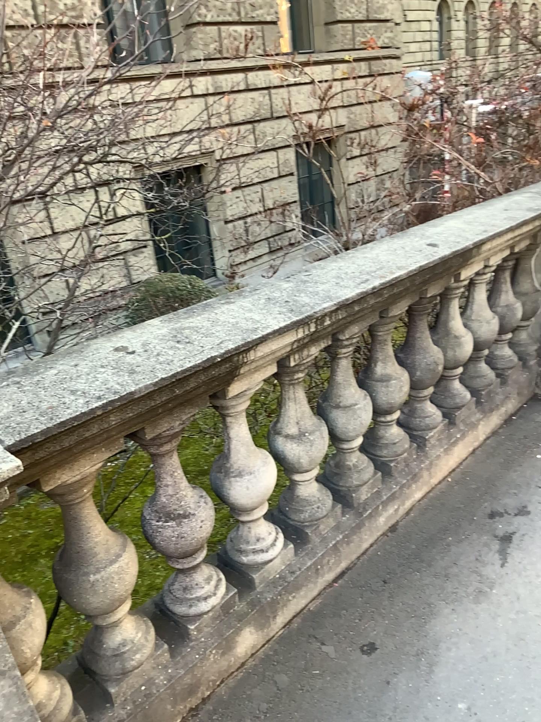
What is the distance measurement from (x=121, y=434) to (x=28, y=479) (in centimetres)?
22

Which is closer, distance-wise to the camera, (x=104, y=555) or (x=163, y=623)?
(x=104, y=555)

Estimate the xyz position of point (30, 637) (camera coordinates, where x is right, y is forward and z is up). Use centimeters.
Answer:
(-53, 133, -64)

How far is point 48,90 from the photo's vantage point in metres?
1.52

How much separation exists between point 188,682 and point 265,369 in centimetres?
90

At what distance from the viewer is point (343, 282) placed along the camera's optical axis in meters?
1.80

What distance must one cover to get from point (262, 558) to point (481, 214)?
1716 mm

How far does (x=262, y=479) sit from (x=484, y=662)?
0.84 metres

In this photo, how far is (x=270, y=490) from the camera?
2027 millimetres

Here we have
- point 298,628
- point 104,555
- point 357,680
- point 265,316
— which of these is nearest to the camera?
point 104,555

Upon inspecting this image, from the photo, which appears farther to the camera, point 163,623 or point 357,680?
point 357,680

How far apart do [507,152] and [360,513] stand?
9.48 ft

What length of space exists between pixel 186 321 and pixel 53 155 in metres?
0.58

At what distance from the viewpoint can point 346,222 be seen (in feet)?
10.1

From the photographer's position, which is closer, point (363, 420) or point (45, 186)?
point (45, 186)

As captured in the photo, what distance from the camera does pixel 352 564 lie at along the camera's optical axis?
2.16 metres

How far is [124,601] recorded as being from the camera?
4.91ft

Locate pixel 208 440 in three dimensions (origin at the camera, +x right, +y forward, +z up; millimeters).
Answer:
(-286, 2803, -408)

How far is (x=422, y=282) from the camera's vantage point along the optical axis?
83.3 inches

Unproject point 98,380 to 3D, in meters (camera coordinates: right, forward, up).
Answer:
(-0.36, 1.25, -0.06)

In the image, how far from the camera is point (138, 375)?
1.27 metres

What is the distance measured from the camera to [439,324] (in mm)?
2543

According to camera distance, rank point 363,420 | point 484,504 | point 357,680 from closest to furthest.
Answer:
point 357,680 → point 363,420 → point 484,504
